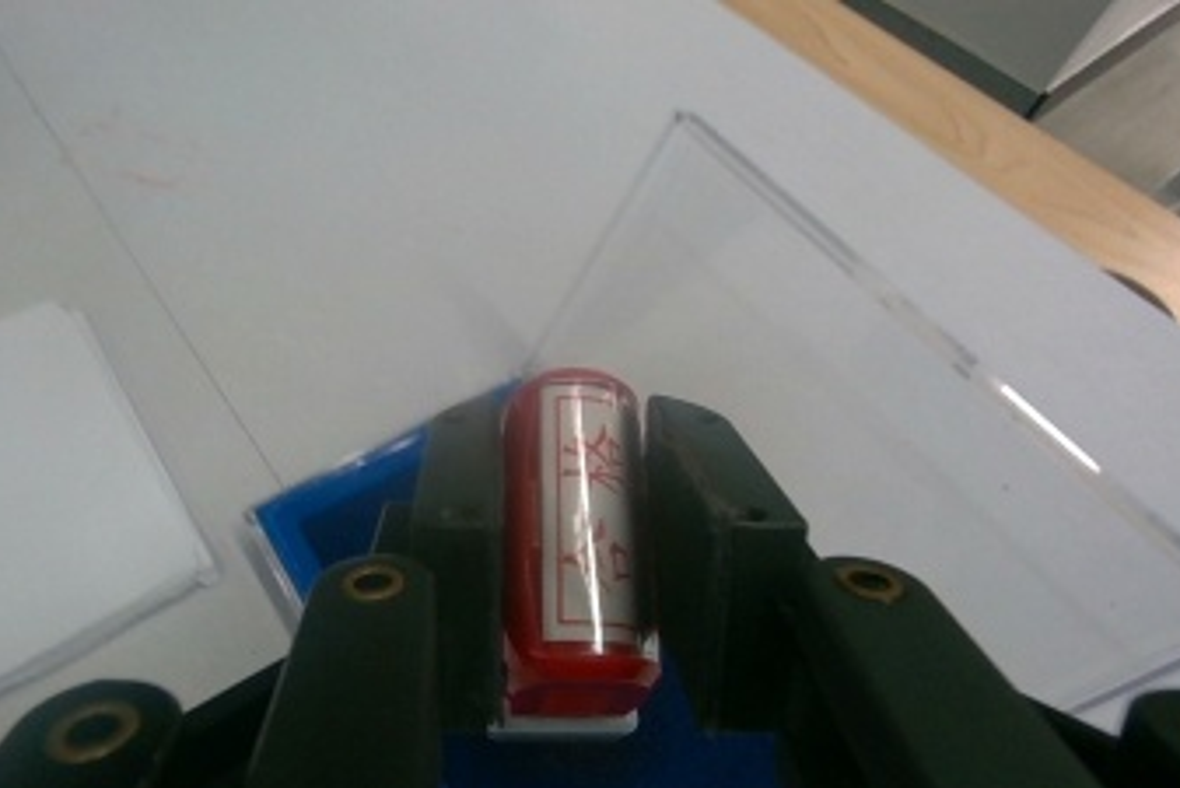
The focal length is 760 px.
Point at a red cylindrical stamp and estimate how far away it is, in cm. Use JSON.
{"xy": [582, 663], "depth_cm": 8.9}
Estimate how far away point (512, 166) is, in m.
0.29
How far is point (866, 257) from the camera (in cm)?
28.2
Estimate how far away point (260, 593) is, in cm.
19.1
